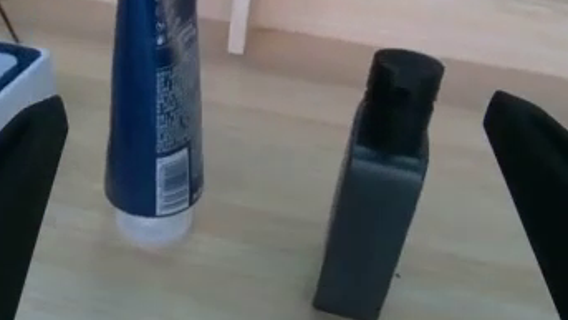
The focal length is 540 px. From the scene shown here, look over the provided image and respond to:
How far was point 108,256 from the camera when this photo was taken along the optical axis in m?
0.299

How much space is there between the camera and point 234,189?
0.366 metres

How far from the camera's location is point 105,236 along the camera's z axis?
311mm

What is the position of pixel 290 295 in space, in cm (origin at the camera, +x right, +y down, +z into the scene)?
(0.3, 7.2, 29.5)

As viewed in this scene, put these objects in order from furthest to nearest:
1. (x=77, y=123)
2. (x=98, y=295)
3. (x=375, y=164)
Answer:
(x=77, y=123) > (x=98, y=295) > (x=375, y=164)

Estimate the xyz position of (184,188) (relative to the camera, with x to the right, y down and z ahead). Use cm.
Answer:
(-5.3, 1.5, 28.7)

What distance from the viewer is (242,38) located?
56.6 centimetres

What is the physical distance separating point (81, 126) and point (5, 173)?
33.8 cm

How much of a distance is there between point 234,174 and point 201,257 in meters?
0.087

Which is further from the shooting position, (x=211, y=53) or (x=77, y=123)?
(x=211, y=53)

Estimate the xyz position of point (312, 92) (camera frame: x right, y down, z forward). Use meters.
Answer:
(0.025, -0.064, 0.509)

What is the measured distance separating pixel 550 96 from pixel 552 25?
7.7 cm

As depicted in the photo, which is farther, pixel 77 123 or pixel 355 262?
pixel 77 123

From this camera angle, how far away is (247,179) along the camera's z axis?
14.96 inches

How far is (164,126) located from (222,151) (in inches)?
5.83

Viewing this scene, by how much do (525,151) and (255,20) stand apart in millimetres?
551

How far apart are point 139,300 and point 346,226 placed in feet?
0.378

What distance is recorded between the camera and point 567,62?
0.596m

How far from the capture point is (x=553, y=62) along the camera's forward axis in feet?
1.963

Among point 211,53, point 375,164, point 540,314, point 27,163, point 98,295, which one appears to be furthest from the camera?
point 211,53

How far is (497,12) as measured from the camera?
0.579 meters

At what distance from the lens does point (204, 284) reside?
29.2cm

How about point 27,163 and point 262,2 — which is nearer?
point 27,163
